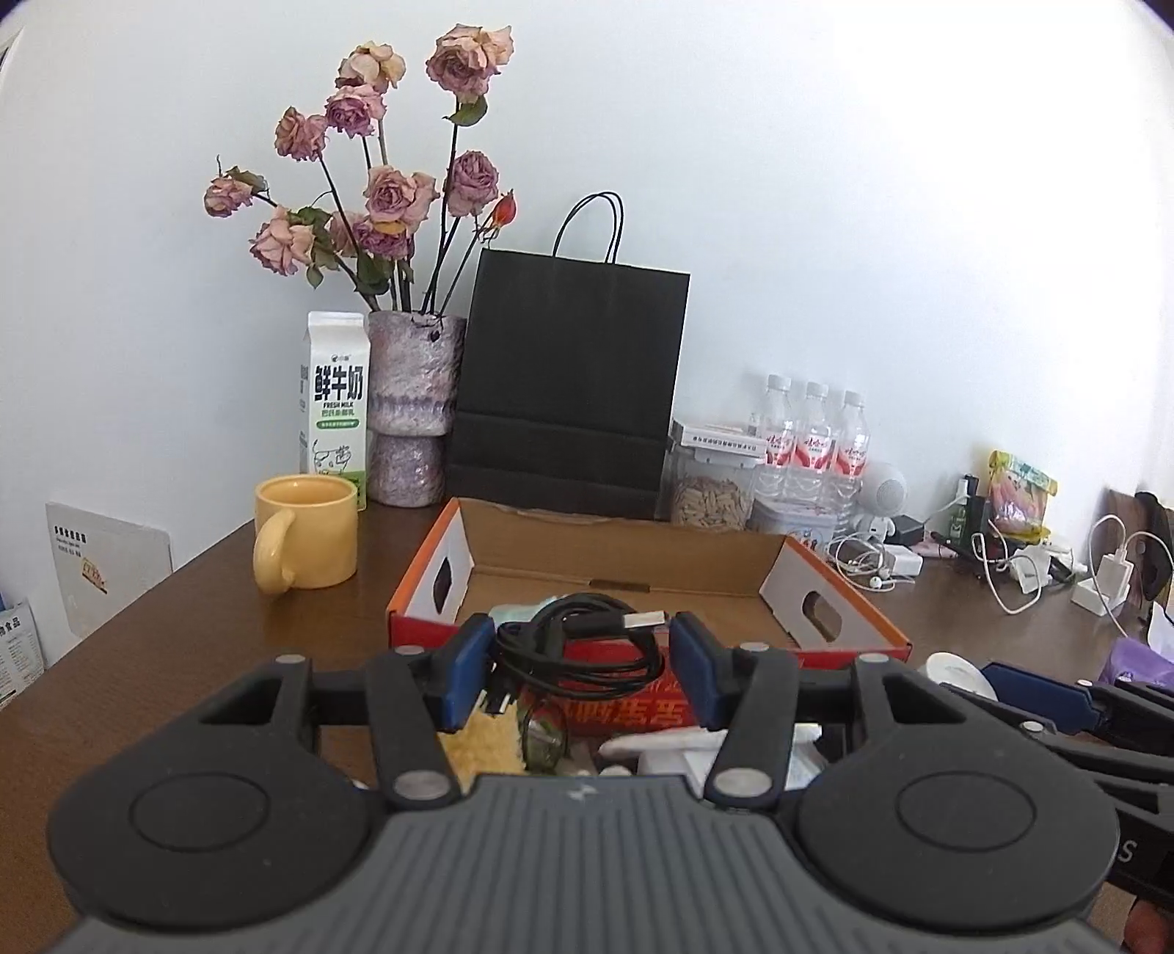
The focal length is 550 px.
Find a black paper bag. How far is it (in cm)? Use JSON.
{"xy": [569, 372], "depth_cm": 63.0}
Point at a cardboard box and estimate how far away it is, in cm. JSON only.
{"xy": [756, 588], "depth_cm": 53.1}
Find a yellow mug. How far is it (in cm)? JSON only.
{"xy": [307, 514], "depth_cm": 40.3}
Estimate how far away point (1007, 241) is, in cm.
68.4
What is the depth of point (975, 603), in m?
0.571
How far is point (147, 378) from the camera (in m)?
0.705
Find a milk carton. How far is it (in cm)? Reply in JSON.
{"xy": [332, 402], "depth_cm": 56.8}
